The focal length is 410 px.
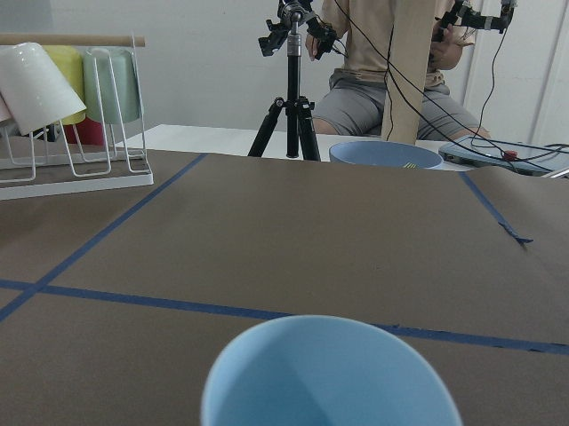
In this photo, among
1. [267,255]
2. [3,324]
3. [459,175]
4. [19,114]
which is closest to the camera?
[3,324]

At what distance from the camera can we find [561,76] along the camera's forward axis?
2.249m

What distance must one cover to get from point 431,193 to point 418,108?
27.83 inches

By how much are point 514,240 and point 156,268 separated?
13.59 inches

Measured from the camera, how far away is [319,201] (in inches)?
19.51

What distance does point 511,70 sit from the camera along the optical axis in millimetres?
2267

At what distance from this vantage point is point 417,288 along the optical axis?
329 mm

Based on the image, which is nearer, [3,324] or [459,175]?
[3,324]

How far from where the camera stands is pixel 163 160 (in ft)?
2.083

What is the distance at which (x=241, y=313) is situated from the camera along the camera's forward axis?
29.3cm

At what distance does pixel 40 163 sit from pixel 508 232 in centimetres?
60.0

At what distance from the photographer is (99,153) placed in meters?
0.610

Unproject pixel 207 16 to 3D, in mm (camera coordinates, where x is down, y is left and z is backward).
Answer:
(-1109, 430, -2299)

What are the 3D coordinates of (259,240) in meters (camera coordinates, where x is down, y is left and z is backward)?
(0.024, 0.025, -0.398)

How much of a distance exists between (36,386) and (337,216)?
1.030 feet

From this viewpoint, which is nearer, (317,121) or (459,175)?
(459,175)

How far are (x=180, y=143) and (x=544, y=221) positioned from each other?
92.2cm

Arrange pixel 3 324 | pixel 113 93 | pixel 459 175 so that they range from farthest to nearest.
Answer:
pixel 459 175, pixel 113 93, pixel 3 324

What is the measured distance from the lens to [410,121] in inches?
45.71

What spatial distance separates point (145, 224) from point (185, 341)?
0.188 meters

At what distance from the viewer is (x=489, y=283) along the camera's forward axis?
33.9cm

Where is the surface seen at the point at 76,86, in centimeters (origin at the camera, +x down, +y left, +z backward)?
(-16.0, 25.7, -51.1)

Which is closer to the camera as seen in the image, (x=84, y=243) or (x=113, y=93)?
(x=84, y=243)
